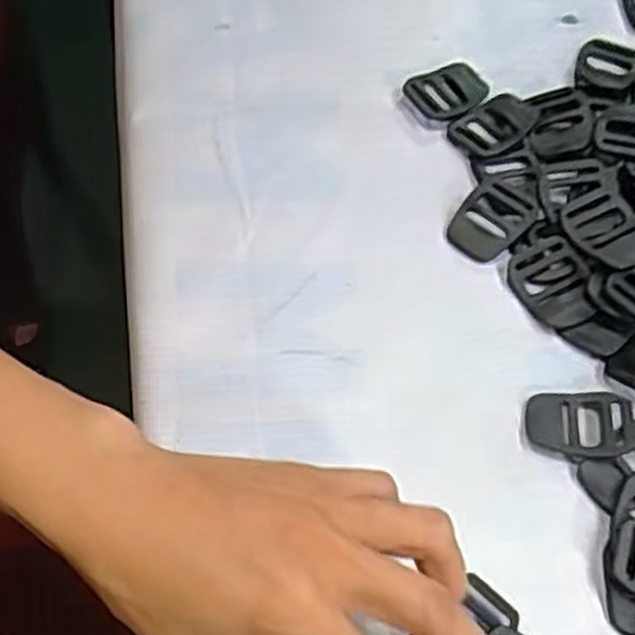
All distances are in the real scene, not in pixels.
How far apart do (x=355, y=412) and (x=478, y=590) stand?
3.28 inches

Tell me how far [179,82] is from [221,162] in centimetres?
5.6

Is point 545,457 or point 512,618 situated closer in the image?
point 512,618

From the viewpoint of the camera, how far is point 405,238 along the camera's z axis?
0.37 meters

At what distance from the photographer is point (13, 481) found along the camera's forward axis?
237mm

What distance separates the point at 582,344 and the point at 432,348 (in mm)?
62

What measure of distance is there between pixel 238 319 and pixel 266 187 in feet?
0.23

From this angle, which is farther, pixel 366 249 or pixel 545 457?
pixel 366 249

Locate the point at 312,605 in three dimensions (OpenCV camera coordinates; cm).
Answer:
(-0.1, 8.2, 22.1)

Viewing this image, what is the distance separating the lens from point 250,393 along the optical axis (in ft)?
1.07

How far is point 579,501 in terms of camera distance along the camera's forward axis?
31.9 cm

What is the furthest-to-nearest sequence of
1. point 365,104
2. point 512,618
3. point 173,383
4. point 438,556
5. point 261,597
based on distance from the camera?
point 365,104
point 173,383
point 512,618
point 438,556
point 261,597

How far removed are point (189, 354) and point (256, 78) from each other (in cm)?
15.8

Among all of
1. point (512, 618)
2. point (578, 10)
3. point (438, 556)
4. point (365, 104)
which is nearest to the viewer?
point (438, 556)

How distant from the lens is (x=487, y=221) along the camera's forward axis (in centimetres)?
38.1

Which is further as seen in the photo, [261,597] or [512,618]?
[512,618]

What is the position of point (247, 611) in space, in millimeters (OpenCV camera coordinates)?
(-20, 84, 219)

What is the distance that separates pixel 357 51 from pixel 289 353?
0.17 metres

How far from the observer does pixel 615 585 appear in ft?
0.98

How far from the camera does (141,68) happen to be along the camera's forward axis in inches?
16.04

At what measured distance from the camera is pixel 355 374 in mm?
334

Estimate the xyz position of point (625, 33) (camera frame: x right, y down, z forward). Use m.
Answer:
(0.152, -0.140, 0.465)

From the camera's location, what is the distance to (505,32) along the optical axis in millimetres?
450
